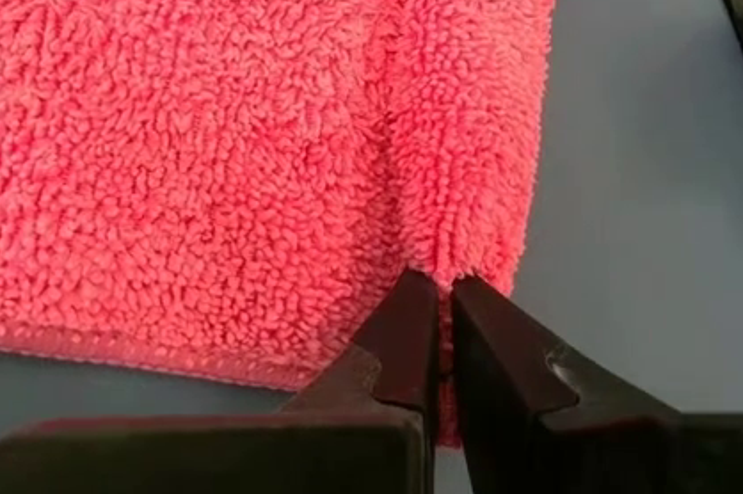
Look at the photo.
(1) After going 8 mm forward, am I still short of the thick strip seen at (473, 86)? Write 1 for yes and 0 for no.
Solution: 1
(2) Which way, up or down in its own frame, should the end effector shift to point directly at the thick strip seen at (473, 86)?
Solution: up
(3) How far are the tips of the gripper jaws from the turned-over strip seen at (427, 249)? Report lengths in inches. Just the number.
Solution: 0.4
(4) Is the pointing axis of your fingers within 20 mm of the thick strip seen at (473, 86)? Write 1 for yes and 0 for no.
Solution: 0
